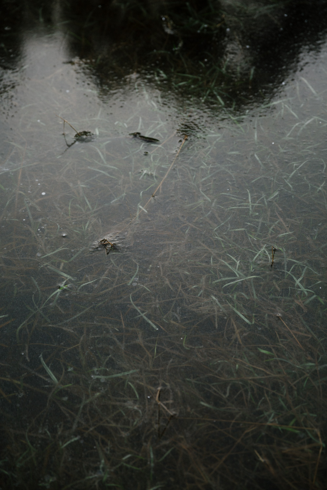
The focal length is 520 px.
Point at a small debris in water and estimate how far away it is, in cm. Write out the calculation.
Location: (144, 138)
Opposite edges: (129, 133), (158, 142)
Apparent size = √((158 - 129)² + (142 - 133)²) = 30 px
True size ≈ 8.0 cm
Depth = focal length · true size / apparent size = 520 · 8.0 / 30 = 138.7 cm
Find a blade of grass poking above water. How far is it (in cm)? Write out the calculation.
Location: (143, 314)
Opposite edges: (129, 296), (156, 330)
Apparent size = √((156 - 129)² + (330 - 296)²) = 43 px
True size ≈ 8.9 cm
Depth = focal length · true size / apparent size = 520 · 8.9 / 43 = 107.6 cm
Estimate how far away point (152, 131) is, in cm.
139.4
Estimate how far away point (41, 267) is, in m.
1.15
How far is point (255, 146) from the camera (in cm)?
135.2
